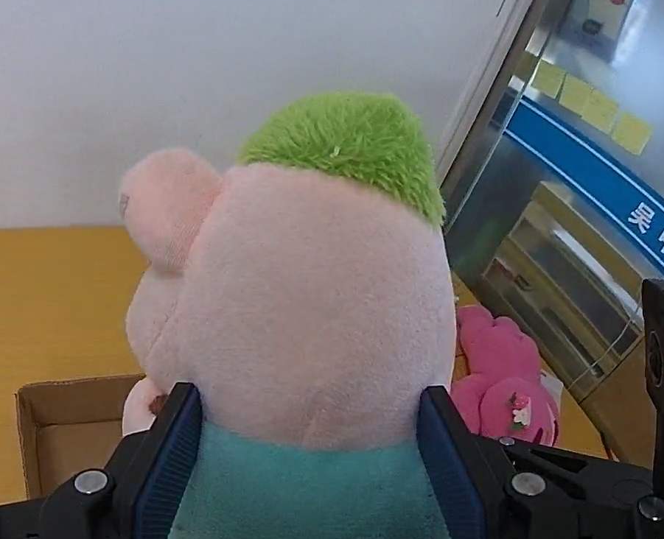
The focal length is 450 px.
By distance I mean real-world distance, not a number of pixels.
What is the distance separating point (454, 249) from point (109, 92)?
0.885 metres

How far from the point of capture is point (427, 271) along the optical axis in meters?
0.112

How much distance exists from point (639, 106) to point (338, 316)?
36.53 inches

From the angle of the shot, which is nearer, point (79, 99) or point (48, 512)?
point (48, 512)

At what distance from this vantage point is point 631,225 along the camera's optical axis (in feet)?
2.474

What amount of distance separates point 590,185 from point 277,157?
916 millimetres

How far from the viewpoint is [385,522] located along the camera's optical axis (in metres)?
0.098

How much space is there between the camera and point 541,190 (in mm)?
921

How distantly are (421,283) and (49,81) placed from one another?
657 mm

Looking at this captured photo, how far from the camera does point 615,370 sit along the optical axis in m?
0.793

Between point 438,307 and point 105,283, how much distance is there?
26.09 inches

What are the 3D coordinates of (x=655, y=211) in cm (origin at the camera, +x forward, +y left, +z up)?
(70.9, -63.2, 11.2)

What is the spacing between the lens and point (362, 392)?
10.2 cm

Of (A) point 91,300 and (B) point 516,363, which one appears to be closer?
(A) point 91,300

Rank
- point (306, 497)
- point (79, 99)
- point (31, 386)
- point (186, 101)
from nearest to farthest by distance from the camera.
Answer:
point (306, 497), point (31, 386), point (79, 99), point (186, 101)

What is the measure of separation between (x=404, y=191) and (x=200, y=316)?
60 mm

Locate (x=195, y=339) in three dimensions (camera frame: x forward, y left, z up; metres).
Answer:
(0.106, 0.033, -0.017)

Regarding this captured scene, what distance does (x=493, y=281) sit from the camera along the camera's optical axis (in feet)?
3.470

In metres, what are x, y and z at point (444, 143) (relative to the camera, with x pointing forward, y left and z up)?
(0.986, -0.261, 0.289)

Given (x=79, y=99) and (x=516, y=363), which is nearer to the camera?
(x=79, y=99)

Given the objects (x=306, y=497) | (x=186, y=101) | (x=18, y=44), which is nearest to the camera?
(x=306, y=497)

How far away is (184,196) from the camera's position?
0.111 meters

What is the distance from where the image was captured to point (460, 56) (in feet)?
2.726
